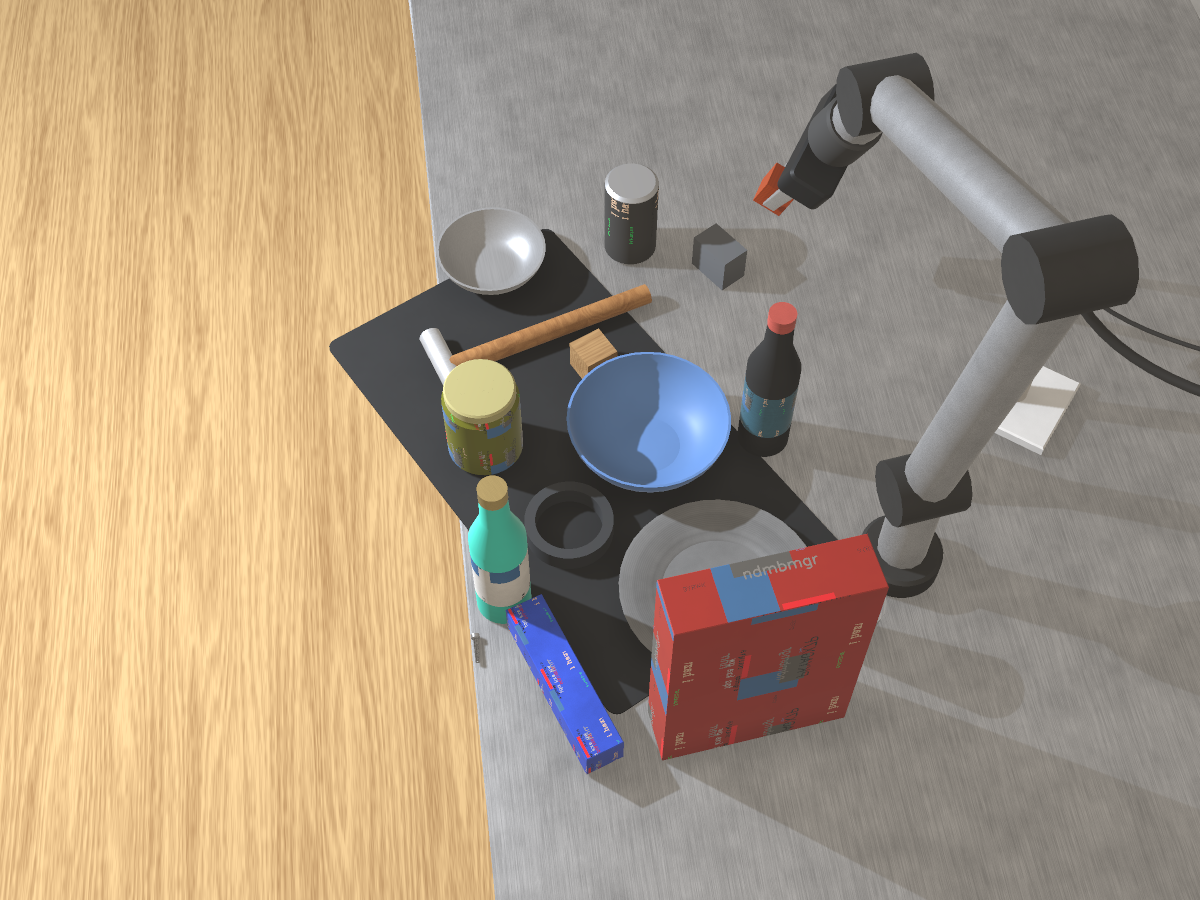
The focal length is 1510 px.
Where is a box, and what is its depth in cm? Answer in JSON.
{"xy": [565, 684], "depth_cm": 156.1}
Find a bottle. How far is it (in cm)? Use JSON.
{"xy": [498, 552], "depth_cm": 152.0}
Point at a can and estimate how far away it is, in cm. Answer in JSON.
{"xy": [631, 213], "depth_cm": 183.8}
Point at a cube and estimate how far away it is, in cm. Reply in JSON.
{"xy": [590, 352], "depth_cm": 179.4}
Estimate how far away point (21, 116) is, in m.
3.231
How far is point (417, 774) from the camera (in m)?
2.426
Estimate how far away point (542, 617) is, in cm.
160.4
